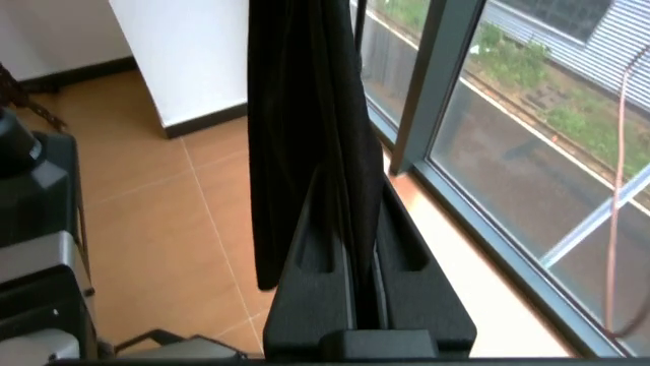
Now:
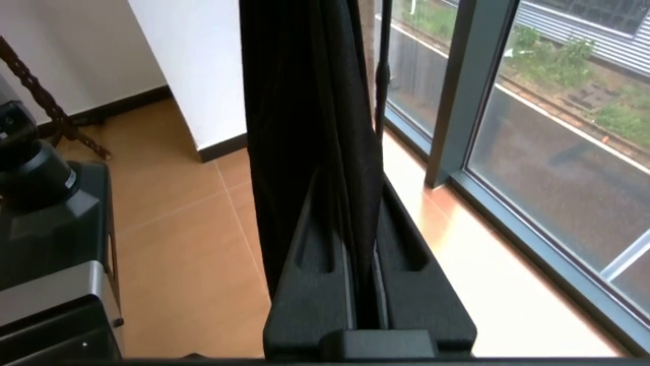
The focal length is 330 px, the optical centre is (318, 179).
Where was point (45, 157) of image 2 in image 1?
[9, 126]
